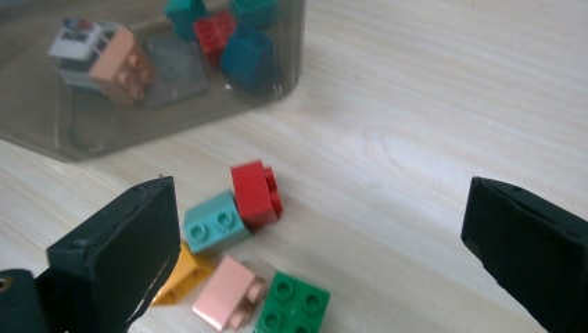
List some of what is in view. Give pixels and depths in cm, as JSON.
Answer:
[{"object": "teal brick", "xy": [215, 222], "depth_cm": 16.7}, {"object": "pink brick", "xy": [228, 299], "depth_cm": 15.1}, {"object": "orange brick", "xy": [182, 274], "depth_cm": 15.8}, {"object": "green brick", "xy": [293, 304], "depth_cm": 15.8}, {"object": "red brick", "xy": [255, 192], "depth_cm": 17.3}]

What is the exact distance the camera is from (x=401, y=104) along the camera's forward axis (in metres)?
0.226

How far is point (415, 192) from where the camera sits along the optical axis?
0.652 ft

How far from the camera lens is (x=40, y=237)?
0.670 ft

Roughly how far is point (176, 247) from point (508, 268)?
0.088 metres

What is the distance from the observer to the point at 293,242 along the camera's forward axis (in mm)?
191

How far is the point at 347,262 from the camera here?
0.604 feet

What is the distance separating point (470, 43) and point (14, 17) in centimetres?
28.5

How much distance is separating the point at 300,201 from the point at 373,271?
0.062m

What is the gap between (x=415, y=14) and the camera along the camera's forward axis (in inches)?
10.30

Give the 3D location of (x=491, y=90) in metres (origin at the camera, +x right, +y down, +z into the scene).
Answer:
(0.149, -0.057, 0.225)

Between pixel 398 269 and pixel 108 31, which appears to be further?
pixel 398 269

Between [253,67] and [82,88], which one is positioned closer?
[82,88]

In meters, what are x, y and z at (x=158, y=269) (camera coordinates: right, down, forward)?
(-0.035, 0.027, 0.077)

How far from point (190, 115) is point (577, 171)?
0.860 feet

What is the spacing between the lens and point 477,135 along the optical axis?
0.212 metres

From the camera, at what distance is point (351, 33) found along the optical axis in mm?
257

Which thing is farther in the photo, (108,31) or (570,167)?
(570,167)
